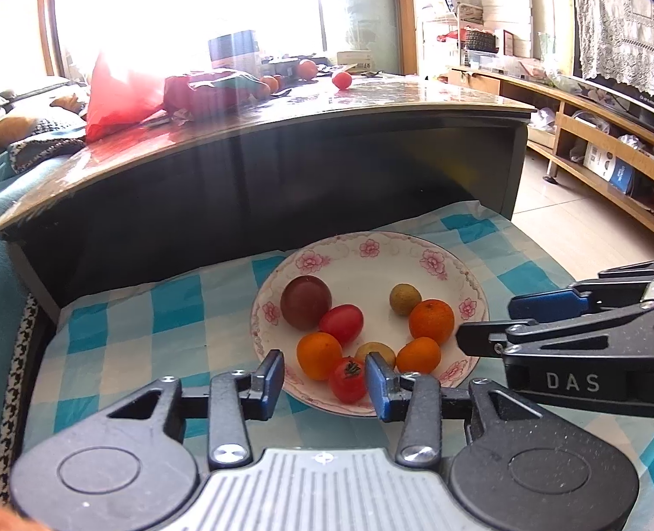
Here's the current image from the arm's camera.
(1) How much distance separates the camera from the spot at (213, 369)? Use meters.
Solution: 0.241 m
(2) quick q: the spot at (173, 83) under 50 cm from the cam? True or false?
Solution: true
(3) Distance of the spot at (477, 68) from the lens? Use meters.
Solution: 1.322 m
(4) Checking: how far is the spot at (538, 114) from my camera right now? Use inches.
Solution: 44.0 in
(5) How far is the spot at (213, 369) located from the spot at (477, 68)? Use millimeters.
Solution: 1795 mm
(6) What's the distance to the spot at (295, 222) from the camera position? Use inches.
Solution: 13.0 in
